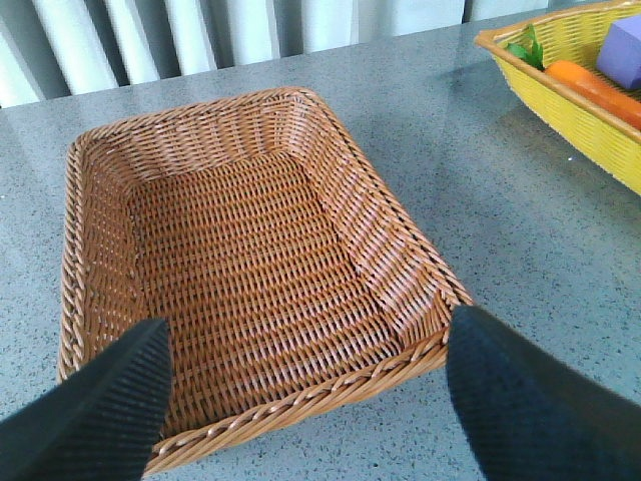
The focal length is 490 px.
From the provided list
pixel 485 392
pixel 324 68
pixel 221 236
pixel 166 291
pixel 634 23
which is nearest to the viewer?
pixel 485 392

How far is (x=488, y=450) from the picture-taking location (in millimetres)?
87

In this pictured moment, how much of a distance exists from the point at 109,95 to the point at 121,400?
25.22 inches

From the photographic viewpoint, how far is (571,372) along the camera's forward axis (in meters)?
0.077

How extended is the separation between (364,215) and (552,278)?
0.517 feet

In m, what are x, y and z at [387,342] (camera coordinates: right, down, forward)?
(0.046, 0.086, 0.343)

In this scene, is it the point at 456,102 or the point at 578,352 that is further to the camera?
the point at 456,102

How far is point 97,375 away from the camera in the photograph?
8.1 cm

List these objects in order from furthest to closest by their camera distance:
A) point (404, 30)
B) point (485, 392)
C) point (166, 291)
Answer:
point (404, 30), point (166, 291), point (485, 392)

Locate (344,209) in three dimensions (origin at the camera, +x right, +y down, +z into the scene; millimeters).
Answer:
(20, -7, 421)

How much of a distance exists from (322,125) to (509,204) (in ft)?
0.626

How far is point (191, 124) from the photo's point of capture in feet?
1.598

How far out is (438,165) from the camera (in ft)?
1.678

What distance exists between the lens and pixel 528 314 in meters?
0.372

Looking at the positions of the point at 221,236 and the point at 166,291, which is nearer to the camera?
the point at 166,291

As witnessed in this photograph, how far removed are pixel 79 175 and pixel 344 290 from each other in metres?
0.241

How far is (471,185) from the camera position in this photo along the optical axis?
486 millimetres

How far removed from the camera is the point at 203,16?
653mm

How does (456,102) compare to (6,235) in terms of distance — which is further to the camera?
(456,102)

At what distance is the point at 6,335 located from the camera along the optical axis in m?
0.378

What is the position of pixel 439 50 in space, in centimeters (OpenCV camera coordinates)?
(17.0, -24.1, 71.0)

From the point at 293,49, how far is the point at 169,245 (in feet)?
1.383

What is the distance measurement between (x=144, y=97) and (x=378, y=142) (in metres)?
0.314
